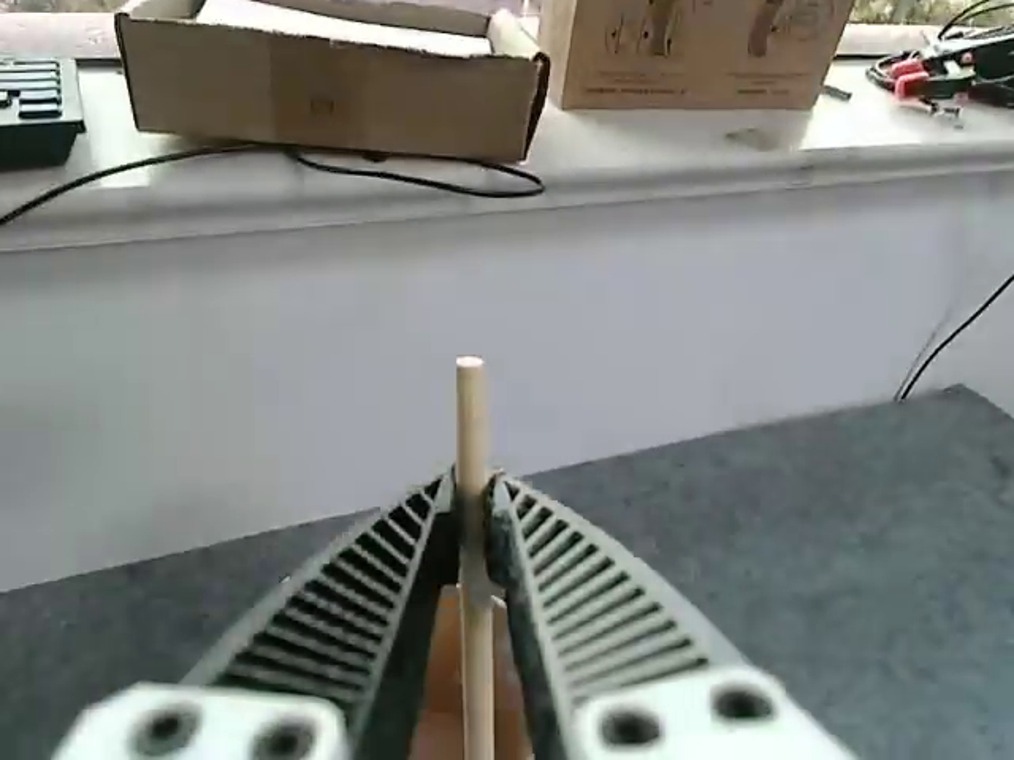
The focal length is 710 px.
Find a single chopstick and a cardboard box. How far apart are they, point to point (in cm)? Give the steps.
Single chopstick: at (471, 415), depth: about 13.2 cm
Cardboard box: at (325, 81), depth: about 33.6 cm
Gap across the image: about 16.5 cm
Depth gap = 33.6 - 13.2 = 20.4 cm
Distance = sqrt(gap across the image^2 + depth gap^2) = sqrt(16.5^2 + 20.4^2) = 26.2 cm
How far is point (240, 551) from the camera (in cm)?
48.4
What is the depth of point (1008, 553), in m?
0.54
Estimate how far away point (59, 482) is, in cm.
42.3
